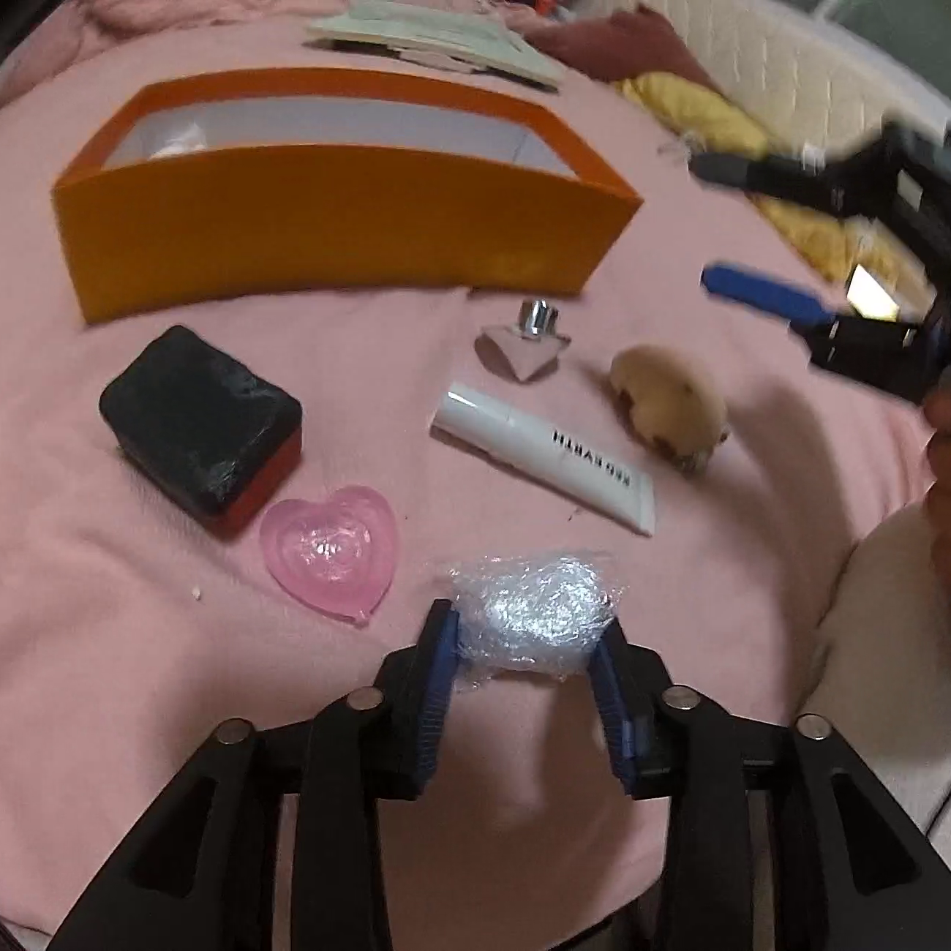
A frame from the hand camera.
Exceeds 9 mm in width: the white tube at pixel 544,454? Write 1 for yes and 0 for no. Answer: 1
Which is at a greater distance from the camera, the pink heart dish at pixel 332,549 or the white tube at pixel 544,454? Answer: white tube
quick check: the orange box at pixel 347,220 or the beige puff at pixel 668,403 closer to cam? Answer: orange box
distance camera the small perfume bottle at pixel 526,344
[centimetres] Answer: 16.4
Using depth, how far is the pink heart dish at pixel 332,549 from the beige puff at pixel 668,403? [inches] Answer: 5.4
